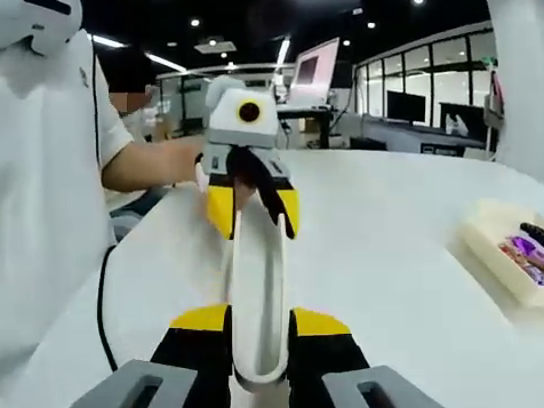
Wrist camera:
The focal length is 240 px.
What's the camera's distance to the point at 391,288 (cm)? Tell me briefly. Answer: The depth of the point at 391,288 is 16.7 cm.
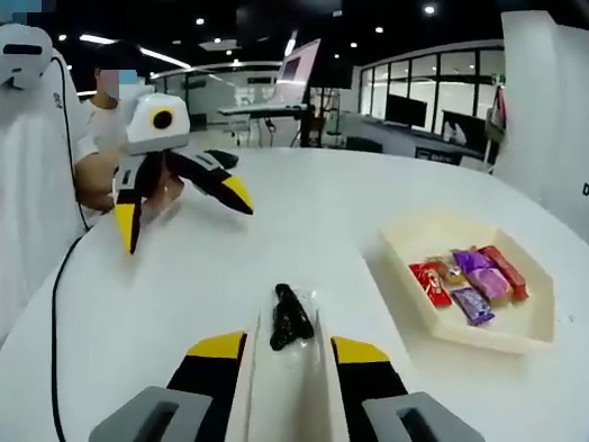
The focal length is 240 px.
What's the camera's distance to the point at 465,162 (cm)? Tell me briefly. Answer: The depth of the point at 465,162 is 191.5 cm.
